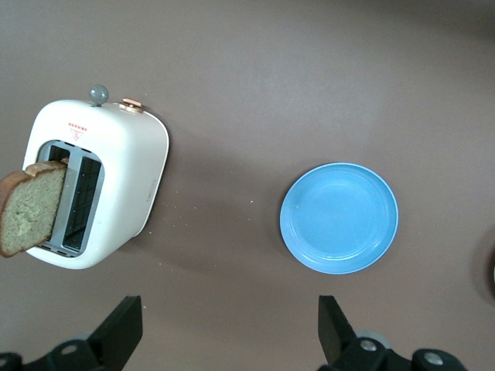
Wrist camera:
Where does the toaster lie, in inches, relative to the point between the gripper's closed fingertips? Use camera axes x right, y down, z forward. (-6.2, -4.6, 8.0)
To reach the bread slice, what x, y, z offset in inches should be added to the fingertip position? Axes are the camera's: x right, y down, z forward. (-9.4, -2.3, 6.8)
